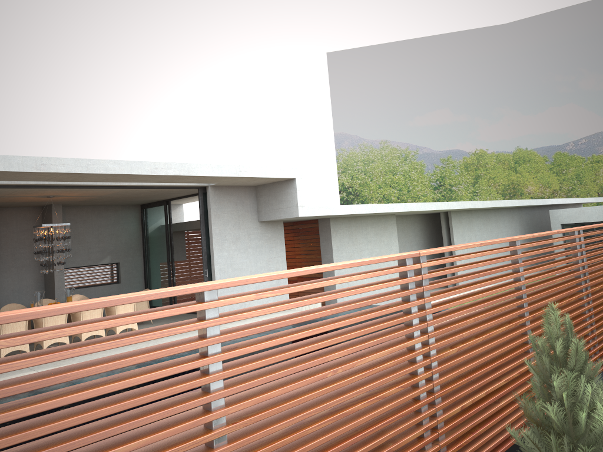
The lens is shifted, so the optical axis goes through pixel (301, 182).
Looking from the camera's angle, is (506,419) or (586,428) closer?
(586,428)

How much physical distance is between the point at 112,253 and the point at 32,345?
14.4ft

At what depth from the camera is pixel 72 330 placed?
205 cm

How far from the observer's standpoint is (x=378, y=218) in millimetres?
16870

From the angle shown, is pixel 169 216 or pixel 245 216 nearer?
pixel 245 216

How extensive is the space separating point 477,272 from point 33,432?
145 inches

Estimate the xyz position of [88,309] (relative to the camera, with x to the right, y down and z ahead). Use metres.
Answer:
(-0.86, 0.51, 2.10)

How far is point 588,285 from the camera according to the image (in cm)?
634

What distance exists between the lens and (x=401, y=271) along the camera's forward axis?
365 cm

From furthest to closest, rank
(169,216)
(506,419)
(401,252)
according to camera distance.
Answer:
1. (401,252)
2. (169,216)
3. (506,419)

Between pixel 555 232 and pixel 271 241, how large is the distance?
28.2 ft

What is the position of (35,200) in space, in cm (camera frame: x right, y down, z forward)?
(-637, 43, 1245)

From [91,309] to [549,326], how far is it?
2955 mm

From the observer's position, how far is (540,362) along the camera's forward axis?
3592mm

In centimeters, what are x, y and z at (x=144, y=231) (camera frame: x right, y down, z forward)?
(-487, 151, 1614)

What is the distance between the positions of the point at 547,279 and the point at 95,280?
13.0 meters

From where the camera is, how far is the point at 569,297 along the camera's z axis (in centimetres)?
597

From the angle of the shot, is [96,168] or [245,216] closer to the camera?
[96,168]

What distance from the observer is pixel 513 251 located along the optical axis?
16.9ft

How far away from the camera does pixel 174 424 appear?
2.34m

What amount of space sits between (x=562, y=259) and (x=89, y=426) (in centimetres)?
552

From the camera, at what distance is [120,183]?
35.5 feet

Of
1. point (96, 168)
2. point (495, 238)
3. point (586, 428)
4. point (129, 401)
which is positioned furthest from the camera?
point (495, 238)
